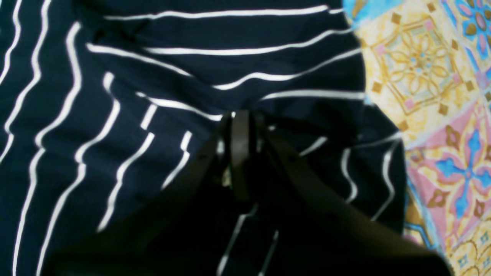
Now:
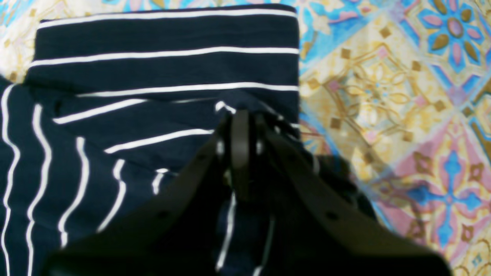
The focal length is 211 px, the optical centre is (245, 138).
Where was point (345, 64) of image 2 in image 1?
[394, 29]
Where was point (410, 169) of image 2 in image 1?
[441, 141]
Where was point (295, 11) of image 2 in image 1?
out of view
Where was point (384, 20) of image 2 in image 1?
out of view
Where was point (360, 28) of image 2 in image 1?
out of view
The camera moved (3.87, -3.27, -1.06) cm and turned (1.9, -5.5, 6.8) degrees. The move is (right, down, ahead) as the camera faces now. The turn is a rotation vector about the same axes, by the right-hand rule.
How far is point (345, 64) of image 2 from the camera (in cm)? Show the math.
Match in image 1: (394, 29)
Lens distortion: small
Corrected for the turn = (394, 29) rotated by (-1.9, 5.5, -6.8) degrees = (409, 11)
Shift in x = 409 - 345 = 64 px
Pixels from centre = 409 - 245 = 164 px
Depth = (focal length · move right - pixels from centre · move ahead) / shift = (211 · 3.87 - 164 · (-1.06)) / 64 = (816.57 - (-173.84)) / 64 = 990.41 / 64 = 15.5 cm
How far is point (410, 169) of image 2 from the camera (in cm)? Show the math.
Match in image 1: (441, 141)
Lens distortion: small
Corrected for the turn = (441, 141) rotated by (-1.9, 5.5, -6.8) degrees = (482, 122)
Shift in x = 482 - 410 = 72 px
Pixels from centre = 482 - 245 = 237 px
Depth = (focal length · move right - pixels from centre · move ahead) / shift = (211 · 3.87 - 237 · (-1.06)) / 72 = (816.57 - (-251.22)) / 72 = 1067.79 / 72 = 14.8 cm
